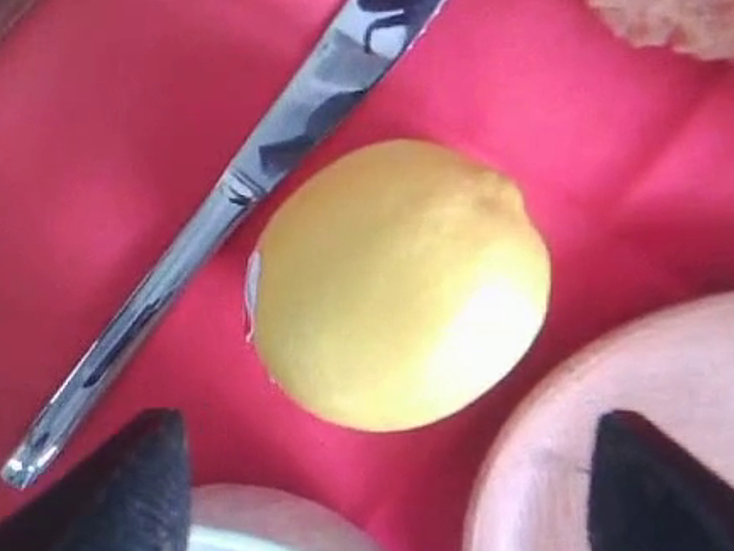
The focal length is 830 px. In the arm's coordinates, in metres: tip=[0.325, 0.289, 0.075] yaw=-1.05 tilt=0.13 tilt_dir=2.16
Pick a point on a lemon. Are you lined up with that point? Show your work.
Lemon: pixel (399, 275)
Going straight down, the gripper lands at: (416, 353)
Error right in the image ≈ -0.004 m
Error up in the image ≈ 0.014 m
Image right, in the arm's axes = (cos(yaw), sin(yaw)) = (cos(-1.05), sin(-1.05)) = (0.498, -0.867)
Image up, in the arm's axes = (-sin(yaw), cos(yaw)) = (0.867, 0.498)
Move = error right × image right + error up × image up = -0.004 × (0.498, -0.867) + 0.014 × (0.867, 0.498) = (0.010, 0.010) m
New position = tip + move = (0.325, 0.289) + (0.010, 0.010) = (0.335, 0.299) m
Length of the move = √(0.010² + 0.010²) = 0.014 m
Lined up (within 0.02 m)? 0.014 < 0.02, so yes
